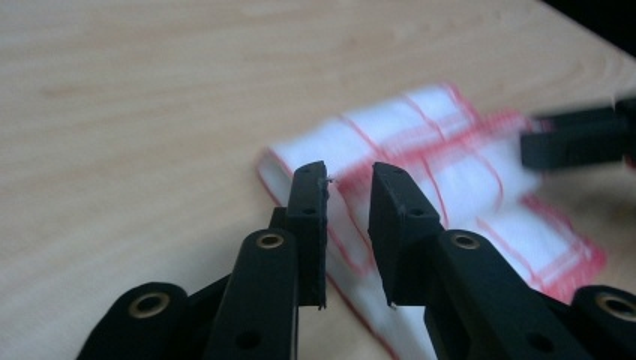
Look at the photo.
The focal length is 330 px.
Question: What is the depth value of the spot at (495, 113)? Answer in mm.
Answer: It's roughly 251 mm from the lens.

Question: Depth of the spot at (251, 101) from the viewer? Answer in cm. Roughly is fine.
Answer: Roughly 20 cm from the viewpoint.

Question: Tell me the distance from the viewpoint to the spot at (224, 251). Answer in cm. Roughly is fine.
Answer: Maybe 14 cm.

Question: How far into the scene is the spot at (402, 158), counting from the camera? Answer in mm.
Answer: Approximately 155 mm.

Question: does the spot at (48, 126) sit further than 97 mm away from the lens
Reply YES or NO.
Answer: YES.

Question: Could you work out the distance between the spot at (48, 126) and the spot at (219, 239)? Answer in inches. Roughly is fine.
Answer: Close to 4 in.

